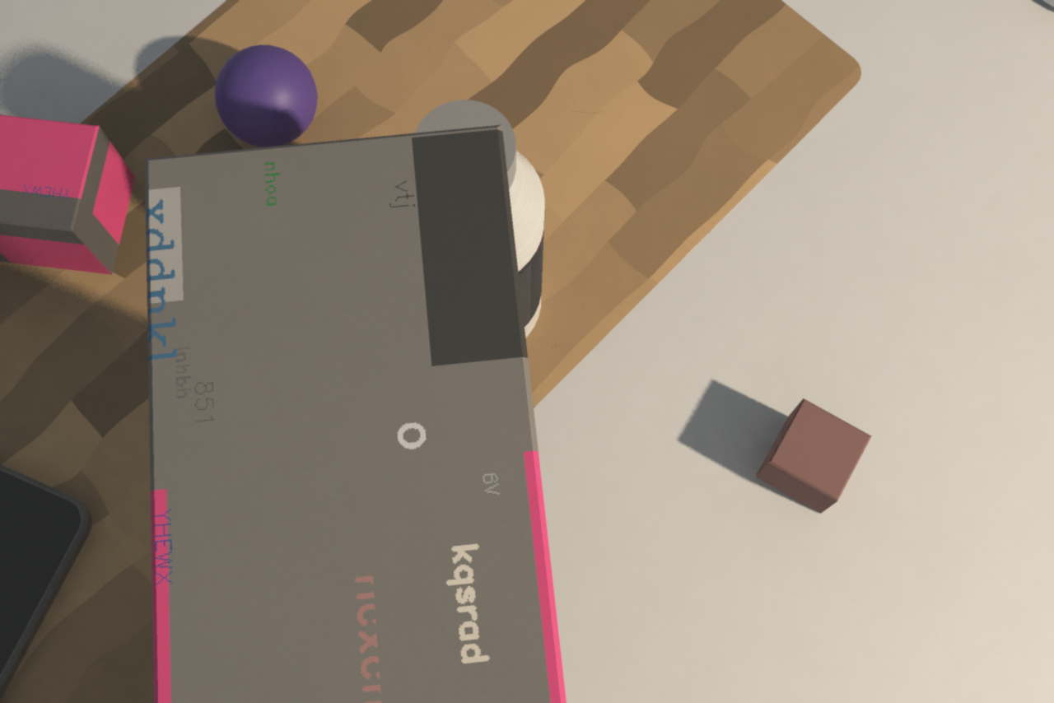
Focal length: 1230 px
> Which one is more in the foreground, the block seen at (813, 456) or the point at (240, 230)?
The point at (240, 230)
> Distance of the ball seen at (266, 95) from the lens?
46.8 cm
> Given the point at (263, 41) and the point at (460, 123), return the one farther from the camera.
The point at (263, 41)
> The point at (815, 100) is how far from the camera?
50.9 cm
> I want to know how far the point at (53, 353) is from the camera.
47.7 cm
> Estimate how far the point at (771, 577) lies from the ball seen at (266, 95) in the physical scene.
26.1 cm
